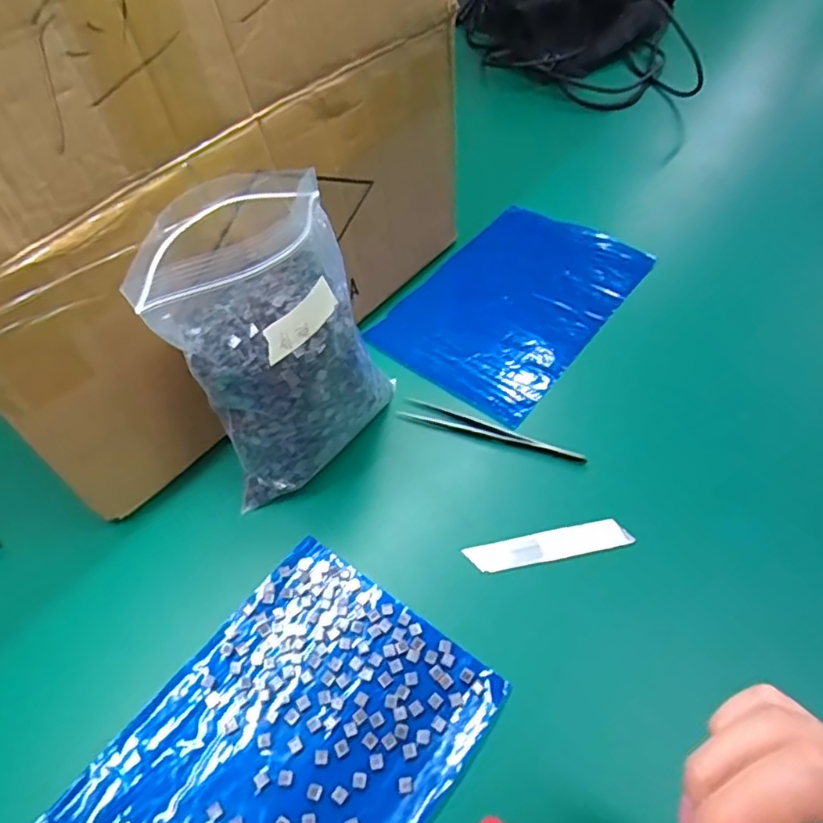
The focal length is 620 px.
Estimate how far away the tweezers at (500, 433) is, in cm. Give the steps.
Edges: (398, 412), (583, 463)
Real span parallel to the image plane ≈ 13.5 cm
Span in pixels = √((583 - 398)² + (463 - 412)²) = 192 px
Distance = focal length × real span / span in pixels = 620 × 13.5 / 192 = 43.6 cm
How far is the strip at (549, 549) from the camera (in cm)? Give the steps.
Edges: (471, 563), (626, 530)
Real span parallel to the image plane ≈ 9.7 cm
Span in pixels = √((626 - 471)² + (563 - 530)²) = 158 px
Distance = focal length × real span / span in pixels = 620 × 9.7 / 158 = 38.1 cm
